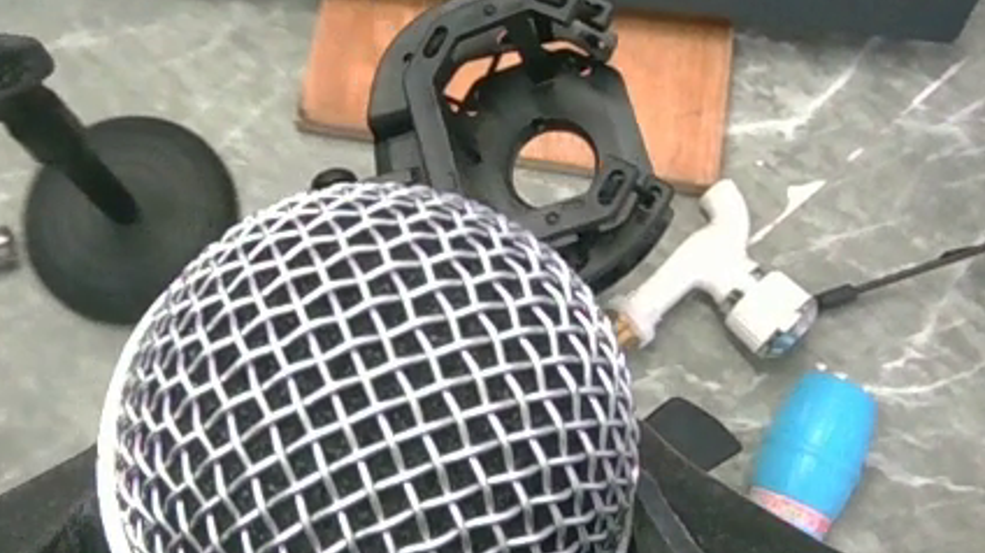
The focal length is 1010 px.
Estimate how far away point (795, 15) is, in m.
0.514
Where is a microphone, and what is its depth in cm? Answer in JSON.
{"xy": [368, 424], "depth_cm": 8.8}
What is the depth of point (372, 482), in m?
0.086
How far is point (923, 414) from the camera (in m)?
0.495
